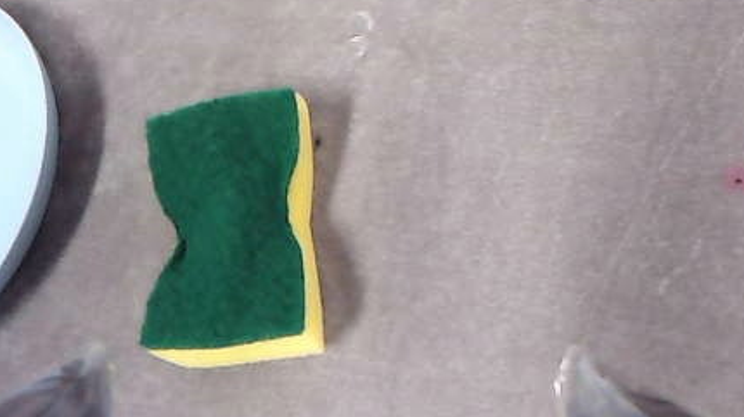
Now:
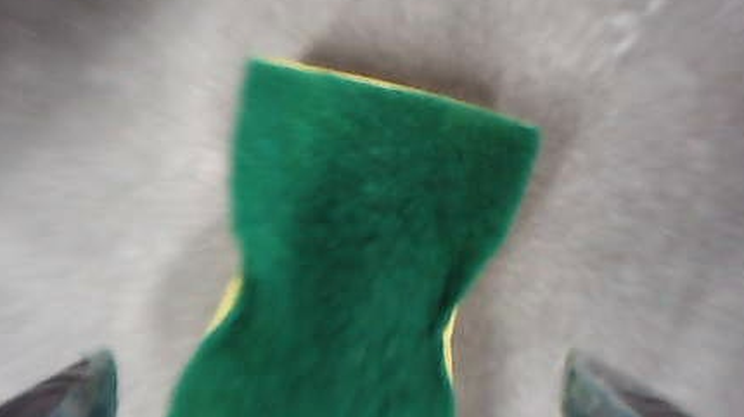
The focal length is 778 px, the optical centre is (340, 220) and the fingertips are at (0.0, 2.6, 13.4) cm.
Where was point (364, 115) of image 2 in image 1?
[204, 118]
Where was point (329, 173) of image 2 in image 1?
[196, 156]
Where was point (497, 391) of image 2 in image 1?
[354, 261]
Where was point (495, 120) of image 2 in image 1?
[269, 92]
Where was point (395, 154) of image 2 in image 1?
[224, 131]
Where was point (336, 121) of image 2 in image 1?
[192, 128]
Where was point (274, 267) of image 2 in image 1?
[187, 220]
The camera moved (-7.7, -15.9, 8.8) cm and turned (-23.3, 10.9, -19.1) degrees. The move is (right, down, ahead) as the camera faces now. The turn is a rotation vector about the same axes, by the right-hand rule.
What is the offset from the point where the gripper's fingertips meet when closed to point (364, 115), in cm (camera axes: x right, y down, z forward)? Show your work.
Same point in image 1: (204, 118)
Lens distortion: small
Corrected for the turn = (204, 118) rotated by (23.3, -10.9, 19.1) degrees = (119, -334)
Disparity in y = -334 - 115 = -449 px
Pixels from centre = -334 - 220 = -554 px
Depth = (focal length * move down - pixels from centre * move ahead) / disparity = (778 * (-15.9) - (-554) * 8.8) / (-449) = (-12370.2 - (-4875.2)) / (-449) = -7495 / (-449) = 16.7 cm
Right of the camera = (x - centre x) * depth / focal length = (364 - 340) * 16.7 / 778 = 0.5 cm
Down from the camera = (y - centre y) * depth / focal length = (115 - 220) * 16.7 / 778 = -2.3 cm
From the fingertips = (right, down, depth) - fingertips = (0.5, -2.3, 16.7) - (0.0, 2.6, 13.4) = (0.5, -4.9, 3.3) cm
Is that point where the fingertips would close? no
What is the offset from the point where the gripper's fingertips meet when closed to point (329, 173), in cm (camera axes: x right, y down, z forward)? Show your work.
Same point in image 1: (196, 156)
Lens distortion: small
Corrected for the turn = (196, 156) rotated by (23.3, -10.9, 19.1) degrees = (98, -287)
Disparity in y = -287 - 173 = -460 px
Pixels from centre = -287 - 220 = -507 px
Depth = (focal length * move down - pixels from centre * move ahead) / disparity = (778 * (-15.9) - (-507) * 8.8) / (-460) = (-12370.2 - (-4461.6)) / (-460) = -7908.6 / (-460) = 17.2 cm
Right of the camera = (x - centre x) * depth / focal length = (329 - 340) * 17.2 / 778 = -0.2 cm
Down from the camera = (y - centre y) * depth / focal length = (173 - 220) * 17.2 / 778 = -1.0 cm
From the fingertips = (right, down, depth) - fingertips = (-0.2, -1.0, 17.2) - (0.0, 2.6, 13.4) = (-0.2, -3.6, 3.8) cm
Is that point where the fingertips would close? no
